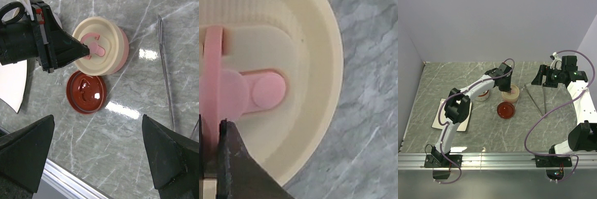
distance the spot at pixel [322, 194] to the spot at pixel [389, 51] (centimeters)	10.8
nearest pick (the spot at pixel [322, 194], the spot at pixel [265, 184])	spot at pixel [265, 184]
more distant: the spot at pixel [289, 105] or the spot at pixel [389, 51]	spot at pixel [389, 51]
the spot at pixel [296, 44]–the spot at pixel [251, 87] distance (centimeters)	2.5
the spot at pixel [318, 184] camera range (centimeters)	28.6
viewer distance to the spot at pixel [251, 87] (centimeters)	15.3
